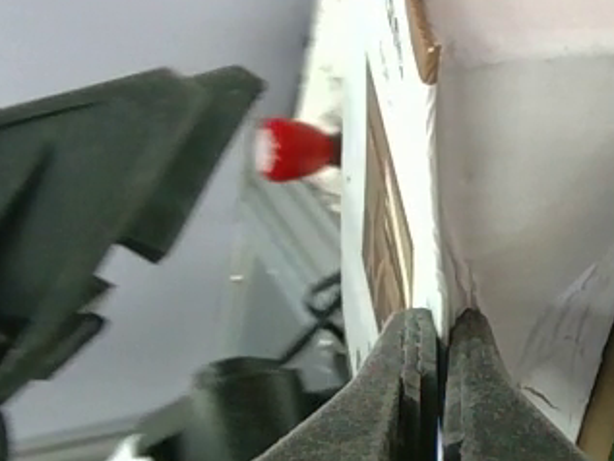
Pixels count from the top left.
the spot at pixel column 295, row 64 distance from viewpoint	0.654 m
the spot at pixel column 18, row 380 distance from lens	0.212 m
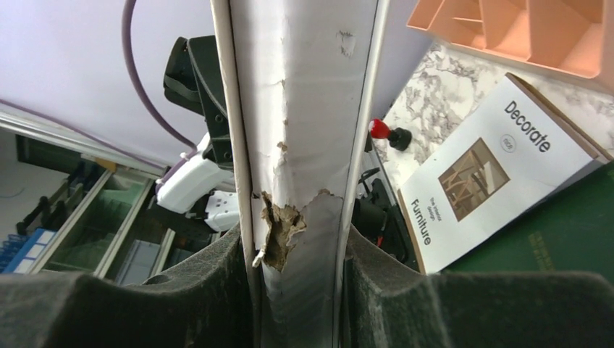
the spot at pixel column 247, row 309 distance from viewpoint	0.096 m
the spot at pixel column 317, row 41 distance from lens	0.063 m
